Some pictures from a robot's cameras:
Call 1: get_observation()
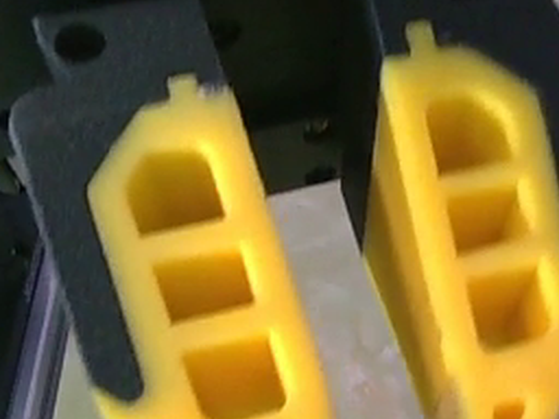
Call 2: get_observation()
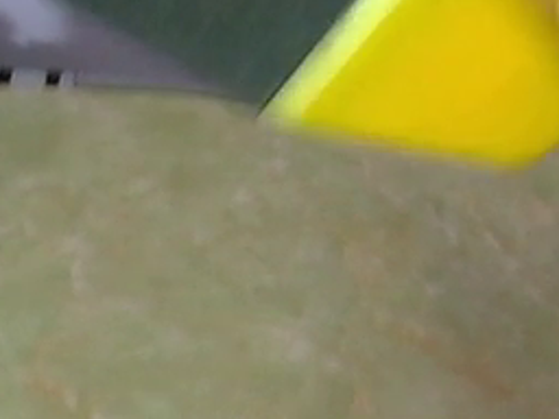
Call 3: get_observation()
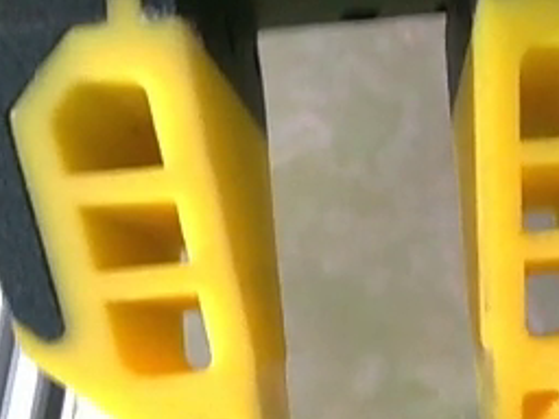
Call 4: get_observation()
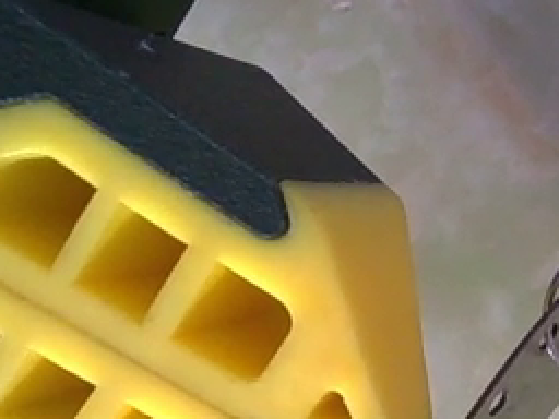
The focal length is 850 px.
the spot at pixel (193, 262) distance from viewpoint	8.8 cm.
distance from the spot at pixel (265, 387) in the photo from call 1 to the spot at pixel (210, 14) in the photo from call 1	5.4 cm.
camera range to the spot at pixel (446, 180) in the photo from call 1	10.9 cm.
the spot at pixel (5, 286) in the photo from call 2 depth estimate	43.2 cm.
